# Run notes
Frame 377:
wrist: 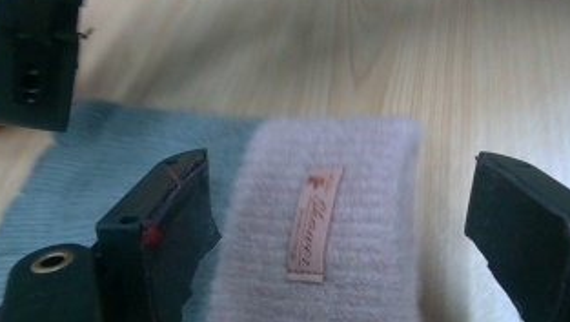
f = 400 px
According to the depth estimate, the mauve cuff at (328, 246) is 5.3 in from the camera.
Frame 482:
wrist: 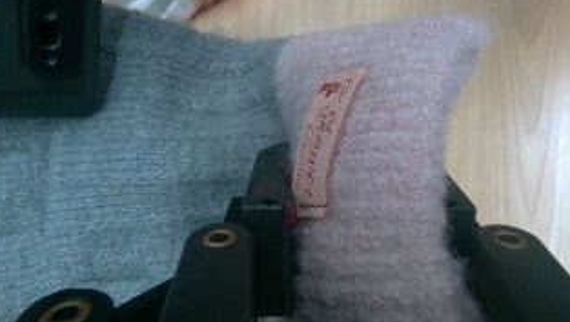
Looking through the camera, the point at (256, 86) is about 5.4 in away.
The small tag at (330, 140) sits 3.2 in from the camera.
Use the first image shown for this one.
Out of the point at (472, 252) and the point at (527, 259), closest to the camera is the point at (527, 259).
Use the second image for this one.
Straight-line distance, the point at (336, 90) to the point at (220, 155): 2.1 in.
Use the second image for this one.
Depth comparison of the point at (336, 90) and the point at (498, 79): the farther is the point at (498, 79).
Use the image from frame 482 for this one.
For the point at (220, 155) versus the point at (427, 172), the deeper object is the point at (220, 155).
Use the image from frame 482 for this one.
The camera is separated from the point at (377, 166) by 3.0 in.
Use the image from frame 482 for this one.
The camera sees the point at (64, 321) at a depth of 2.3 in.
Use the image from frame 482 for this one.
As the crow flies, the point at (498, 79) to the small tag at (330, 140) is 8.2 in.
